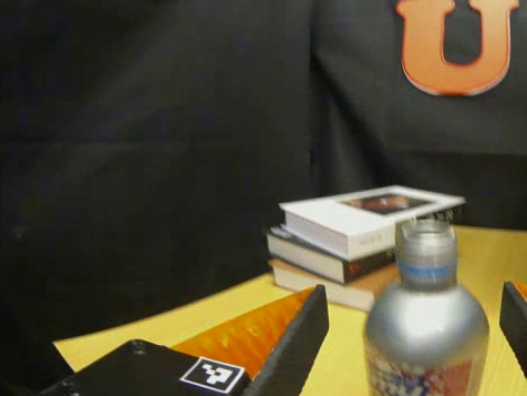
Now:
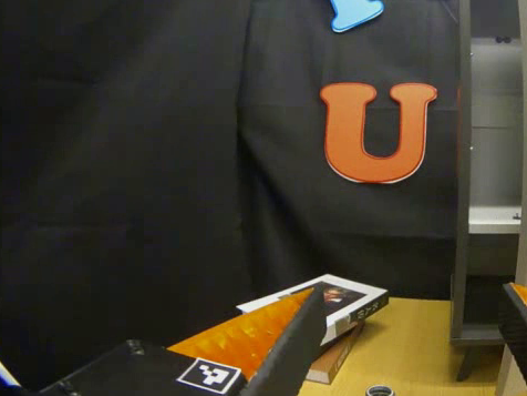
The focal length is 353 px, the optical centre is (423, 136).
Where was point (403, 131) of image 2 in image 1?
[485, 38]
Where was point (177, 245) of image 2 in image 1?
[237, 165]
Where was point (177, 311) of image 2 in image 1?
[231, 232]
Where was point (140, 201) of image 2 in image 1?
[200, 115]
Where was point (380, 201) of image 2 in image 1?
[462, 114]
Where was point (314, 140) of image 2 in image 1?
[391, 53]
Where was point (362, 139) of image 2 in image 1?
[442, 48]
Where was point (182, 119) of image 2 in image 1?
[252, 35]
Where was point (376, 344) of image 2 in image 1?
hidden
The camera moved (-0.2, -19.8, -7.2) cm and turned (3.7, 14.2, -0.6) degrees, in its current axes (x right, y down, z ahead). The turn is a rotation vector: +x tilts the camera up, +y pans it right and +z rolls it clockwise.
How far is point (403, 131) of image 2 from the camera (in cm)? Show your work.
In image 1: (485, 38)
Lens distortion: too large to triangulate
Depth ≈ 94.2 cm
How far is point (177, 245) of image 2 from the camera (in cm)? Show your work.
In image 1: (237, 165)
Lens distortion: too large to triangulate
Depth ≈ 71.5 cm
